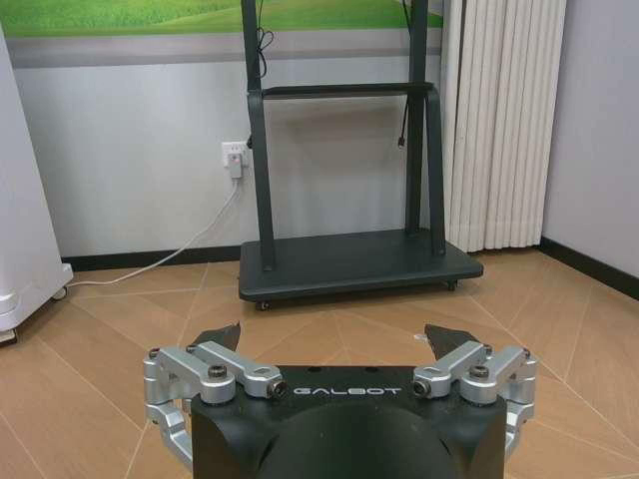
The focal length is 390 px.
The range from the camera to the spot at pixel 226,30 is 4 feet.
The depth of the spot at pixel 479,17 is 4 feet.
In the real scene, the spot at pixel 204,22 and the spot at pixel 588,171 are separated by 4 feet, point to point.
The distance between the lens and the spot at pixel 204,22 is 4 feet.
